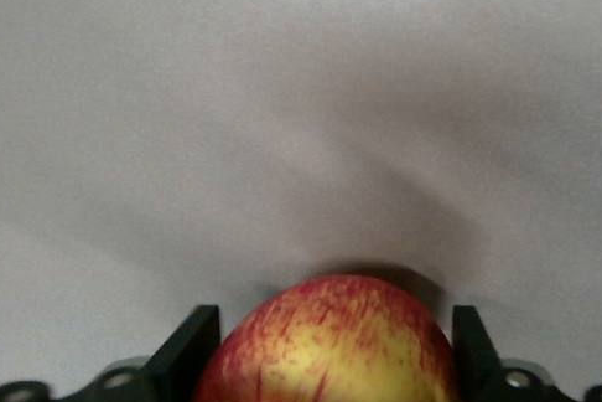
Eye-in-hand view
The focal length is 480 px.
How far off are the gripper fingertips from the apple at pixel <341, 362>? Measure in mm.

The gap is 54 mm.

